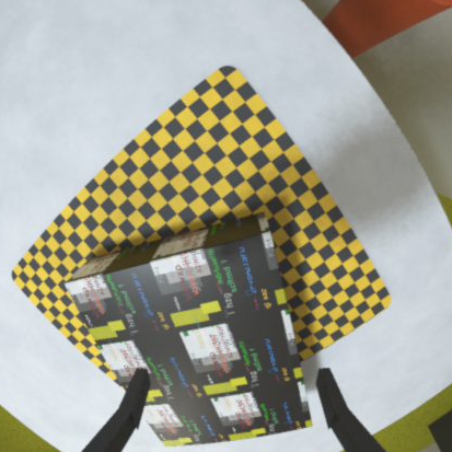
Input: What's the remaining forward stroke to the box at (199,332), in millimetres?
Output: 100 millimetres
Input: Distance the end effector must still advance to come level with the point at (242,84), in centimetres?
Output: 15.9 centimetres
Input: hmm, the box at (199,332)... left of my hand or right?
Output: left
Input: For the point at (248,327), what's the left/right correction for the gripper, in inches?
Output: 0.5 inches right
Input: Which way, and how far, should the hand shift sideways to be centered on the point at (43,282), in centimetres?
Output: 21.3 centimetres left
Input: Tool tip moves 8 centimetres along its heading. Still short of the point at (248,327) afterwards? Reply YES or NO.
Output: YES
